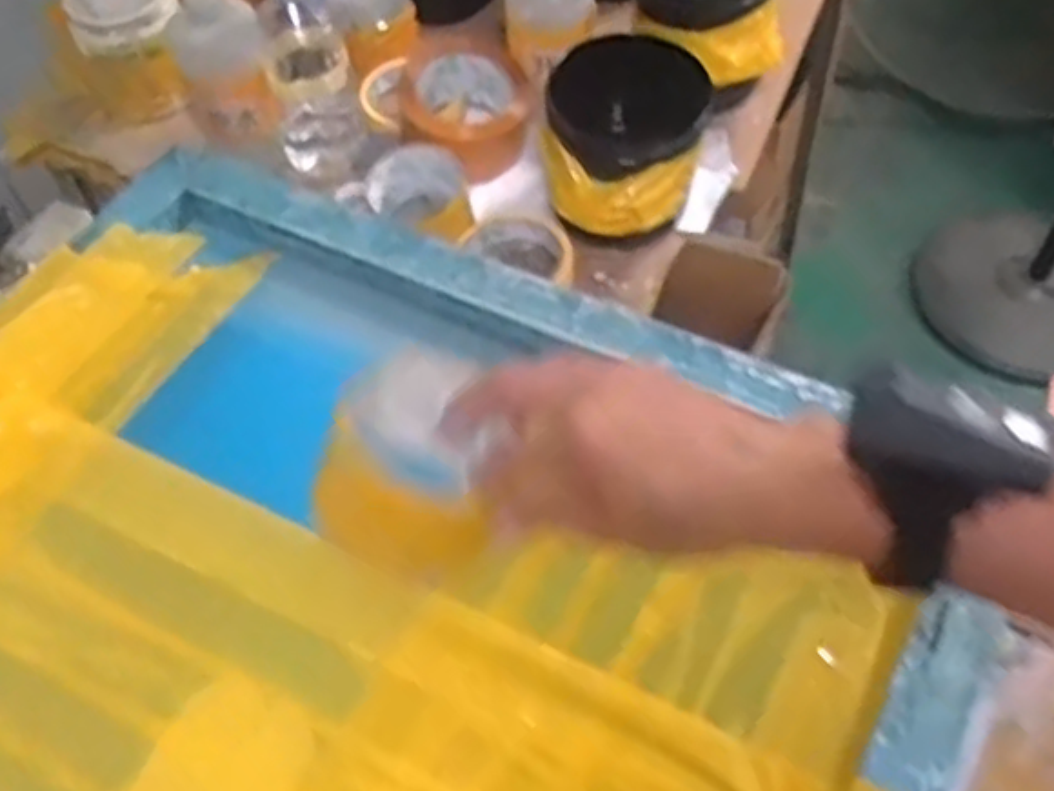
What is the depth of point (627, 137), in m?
0.739
